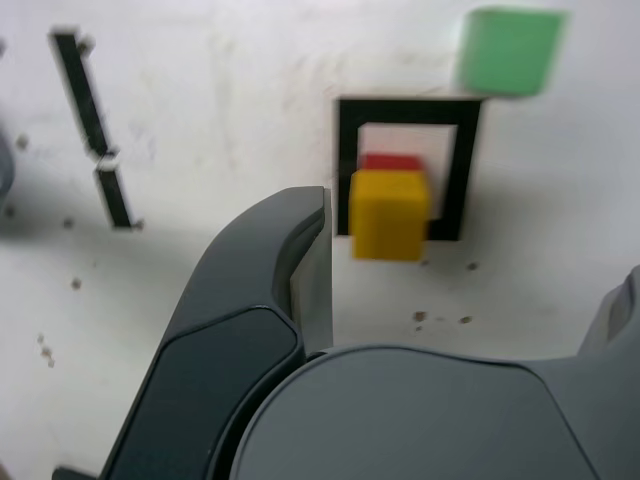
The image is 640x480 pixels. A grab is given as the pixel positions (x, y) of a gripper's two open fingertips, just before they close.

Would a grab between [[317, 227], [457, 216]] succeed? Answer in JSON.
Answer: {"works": true}

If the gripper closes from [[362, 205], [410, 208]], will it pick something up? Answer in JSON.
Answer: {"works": false, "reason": "too_narrow"}

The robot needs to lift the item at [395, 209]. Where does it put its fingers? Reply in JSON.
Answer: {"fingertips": [[336, 204], [437, 209]]}

